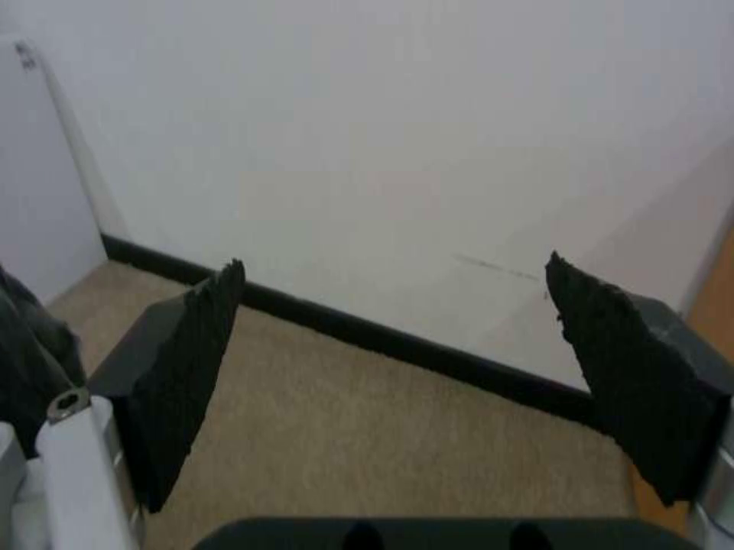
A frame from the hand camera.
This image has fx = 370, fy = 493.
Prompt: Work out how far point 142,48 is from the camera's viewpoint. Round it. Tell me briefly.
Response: Close to 67cm.

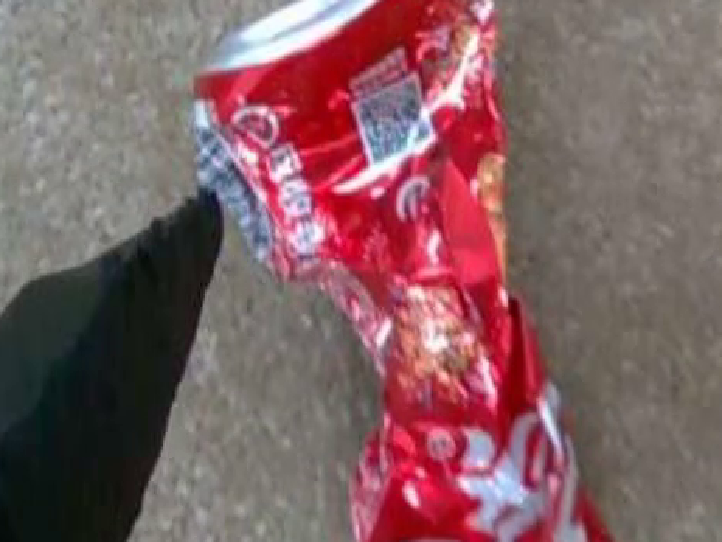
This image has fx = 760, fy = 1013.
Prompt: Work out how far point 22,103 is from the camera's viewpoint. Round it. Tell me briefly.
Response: Close to 19cm.

